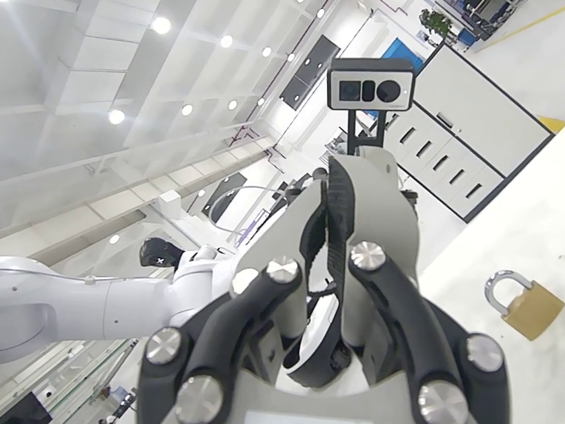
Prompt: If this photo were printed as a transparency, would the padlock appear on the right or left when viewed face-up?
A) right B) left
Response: A

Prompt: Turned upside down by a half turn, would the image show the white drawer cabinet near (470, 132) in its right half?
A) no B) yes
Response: A

